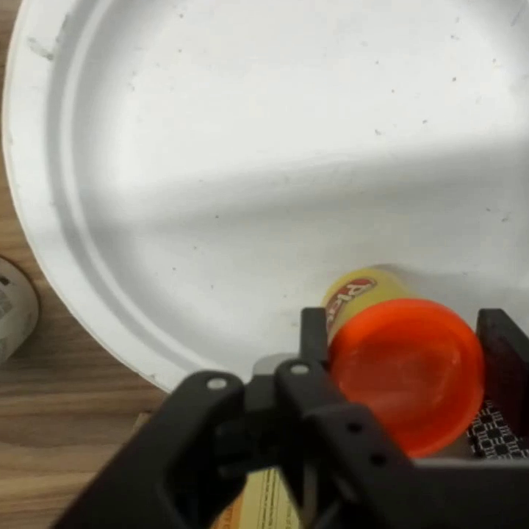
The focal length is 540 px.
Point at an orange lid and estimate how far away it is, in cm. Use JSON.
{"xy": [406, 351], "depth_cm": 15.8}
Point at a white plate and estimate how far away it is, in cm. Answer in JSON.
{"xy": [262, 144], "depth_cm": 20.1}
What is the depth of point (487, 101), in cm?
19.3
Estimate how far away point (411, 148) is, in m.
0.201
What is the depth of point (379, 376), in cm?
15.9
